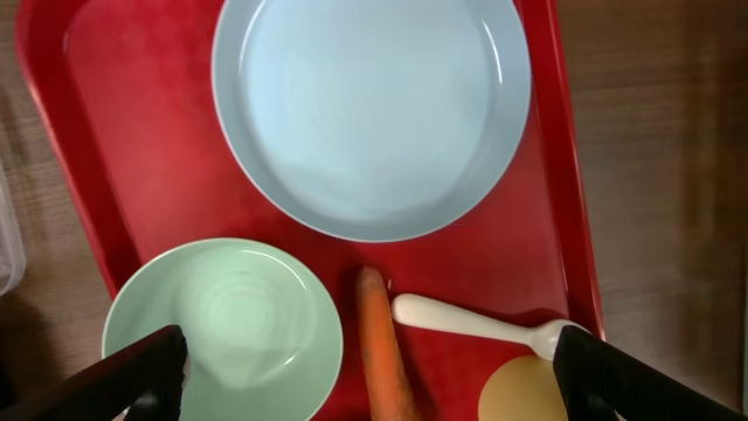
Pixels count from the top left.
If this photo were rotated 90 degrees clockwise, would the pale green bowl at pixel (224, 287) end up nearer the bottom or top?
top

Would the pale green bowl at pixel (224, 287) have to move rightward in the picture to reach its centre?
yes

